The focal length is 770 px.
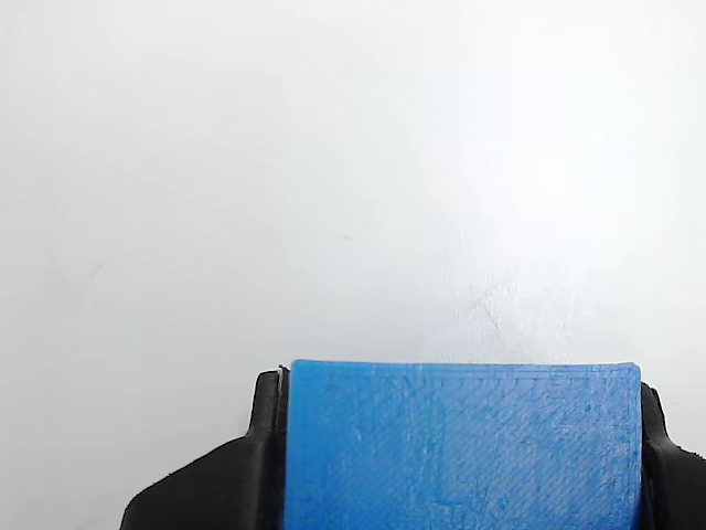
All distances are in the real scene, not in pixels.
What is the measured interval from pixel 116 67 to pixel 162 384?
0.310 ft

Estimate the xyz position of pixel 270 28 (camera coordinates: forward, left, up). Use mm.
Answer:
(209, 30, 69)

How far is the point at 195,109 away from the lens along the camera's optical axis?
0.199 m

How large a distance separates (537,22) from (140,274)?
135mm

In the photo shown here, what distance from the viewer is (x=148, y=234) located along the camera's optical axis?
186 mm

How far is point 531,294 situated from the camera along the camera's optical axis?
185 mm

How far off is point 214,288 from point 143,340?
0.86 inches

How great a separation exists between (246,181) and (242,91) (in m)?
0.028

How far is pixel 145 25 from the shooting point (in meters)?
0.209

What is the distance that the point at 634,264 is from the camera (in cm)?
18.8

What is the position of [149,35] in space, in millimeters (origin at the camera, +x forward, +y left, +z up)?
(207, 67, 69)

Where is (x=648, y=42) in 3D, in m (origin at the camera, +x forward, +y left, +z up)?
(0.213, -0.086, 0.070)

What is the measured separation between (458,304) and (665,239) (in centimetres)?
6.1

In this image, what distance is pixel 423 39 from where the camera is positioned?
0.685ft

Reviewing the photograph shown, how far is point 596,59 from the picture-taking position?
0.686ft

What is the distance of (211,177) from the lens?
0.192 metres

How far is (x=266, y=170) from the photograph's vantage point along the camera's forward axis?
0.634ft
